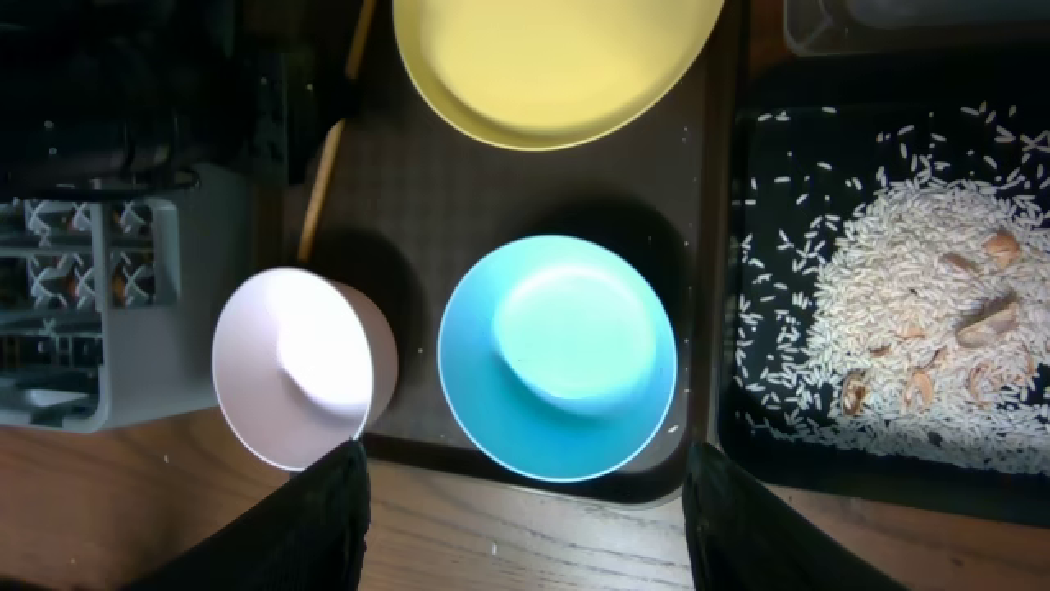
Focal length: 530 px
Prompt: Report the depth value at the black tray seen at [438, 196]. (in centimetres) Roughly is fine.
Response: 33

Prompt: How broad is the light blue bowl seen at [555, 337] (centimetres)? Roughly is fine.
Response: 12

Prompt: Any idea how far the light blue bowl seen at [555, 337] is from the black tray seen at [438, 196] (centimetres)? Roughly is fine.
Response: 11

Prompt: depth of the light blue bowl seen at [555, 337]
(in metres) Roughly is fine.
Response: 0.30

